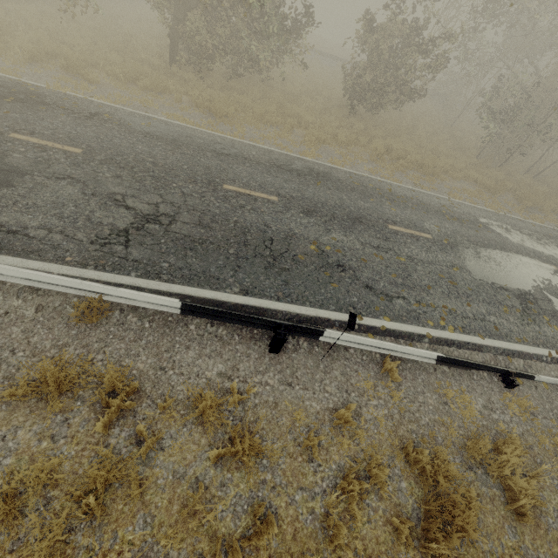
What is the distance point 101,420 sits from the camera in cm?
338

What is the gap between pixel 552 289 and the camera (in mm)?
8562

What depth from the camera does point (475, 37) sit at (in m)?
18.0

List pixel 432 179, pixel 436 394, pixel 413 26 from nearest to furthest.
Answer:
pixel 436 394 < pixel 432 179 < pixel 413 26

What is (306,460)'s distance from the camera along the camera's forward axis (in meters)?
3.90

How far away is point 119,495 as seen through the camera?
125 inches

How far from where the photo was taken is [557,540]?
4.09 meters

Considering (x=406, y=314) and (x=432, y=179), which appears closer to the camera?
(x=406, y=314)

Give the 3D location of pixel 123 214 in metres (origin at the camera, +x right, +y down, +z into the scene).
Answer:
(-3.26, -1.34, 5.84)

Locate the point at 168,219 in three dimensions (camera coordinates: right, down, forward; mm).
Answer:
(-2414, -1307, 6105)

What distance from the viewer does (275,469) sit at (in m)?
3.74

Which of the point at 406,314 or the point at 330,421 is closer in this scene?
the point at 330,421

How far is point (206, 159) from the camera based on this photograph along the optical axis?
823 centimetres

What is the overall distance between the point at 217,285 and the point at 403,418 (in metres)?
4.01

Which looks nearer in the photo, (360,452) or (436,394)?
(360,452)

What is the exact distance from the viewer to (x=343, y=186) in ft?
31.4

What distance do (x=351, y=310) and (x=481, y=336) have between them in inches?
126

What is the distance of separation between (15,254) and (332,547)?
20.6 ft

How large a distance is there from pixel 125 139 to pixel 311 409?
27.6 feet

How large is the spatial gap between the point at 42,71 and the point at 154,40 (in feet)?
29.6

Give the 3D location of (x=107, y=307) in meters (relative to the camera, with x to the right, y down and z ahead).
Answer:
(-2.62, 0.43, 4.27)

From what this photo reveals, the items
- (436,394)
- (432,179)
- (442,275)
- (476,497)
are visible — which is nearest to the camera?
(476,497)

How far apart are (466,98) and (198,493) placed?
27453 mm
